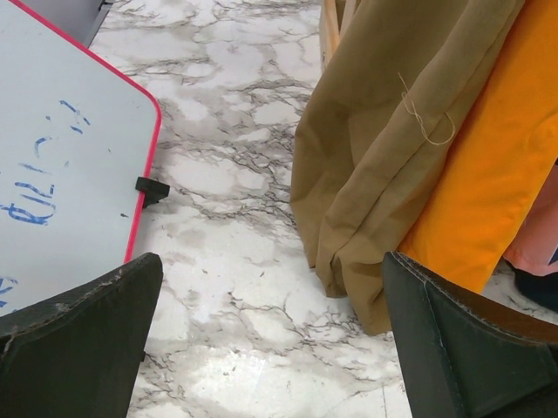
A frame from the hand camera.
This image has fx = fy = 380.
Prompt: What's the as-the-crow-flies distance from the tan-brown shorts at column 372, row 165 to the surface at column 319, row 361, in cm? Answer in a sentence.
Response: The 3D distance between the tan-brown shorts at column 372, row 165 and the surface at column 319, row 361 comes to 18.3 cm.

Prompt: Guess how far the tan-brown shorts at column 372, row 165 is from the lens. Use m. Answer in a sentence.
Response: From the lens, the tan-brown shorts at column 372, row 165 is about 0.253 m away.

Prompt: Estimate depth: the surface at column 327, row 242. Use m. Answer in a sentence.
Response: The surface at column 327, row 242 lies at roughly 0.326 m from the camera.

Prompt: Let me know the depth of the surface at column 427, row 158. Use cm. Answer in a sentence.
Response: Measured from the camera, the surface at column 427, row 158 is 23.1 cm away.

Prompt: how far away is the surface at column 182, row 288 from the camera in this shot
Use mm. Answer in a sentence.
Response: Seen from the camera, the surface at column 182, row 288 lies at a depth of 358 mm.

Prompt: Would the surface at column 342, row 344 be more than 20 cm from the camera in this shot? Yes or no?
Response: yes

